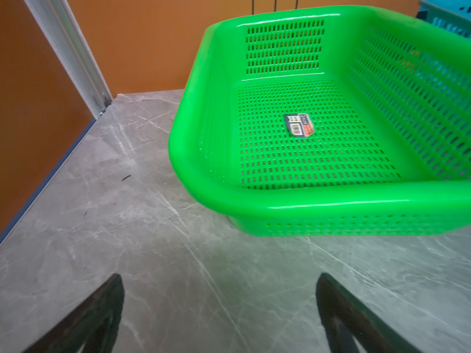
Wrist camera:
jaw tip to the teal basket @ <454, 15> distance (millimeters)	380
the small sticker L/R of the gripper	right
the green basket @ <402, 165> side relative to gripper (left/right)	right
fingertip plane to the small sticker (millimeters)	228
fingertip advance needed to reach the green basket @ <402, 165> (millimeters)	136
